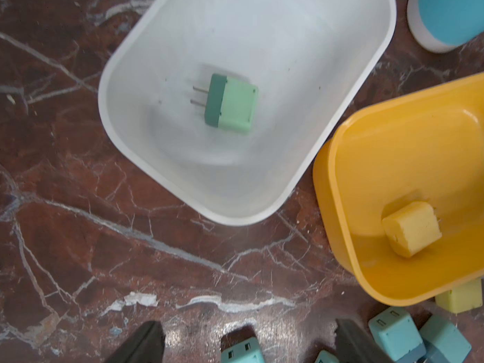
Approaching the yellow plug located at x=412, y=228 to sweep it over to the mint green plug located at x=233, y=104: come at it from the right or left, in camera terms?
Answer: Right.
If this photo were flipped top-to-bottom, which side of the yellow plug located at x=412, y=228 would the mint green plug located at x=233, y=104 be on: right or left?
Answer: Left.
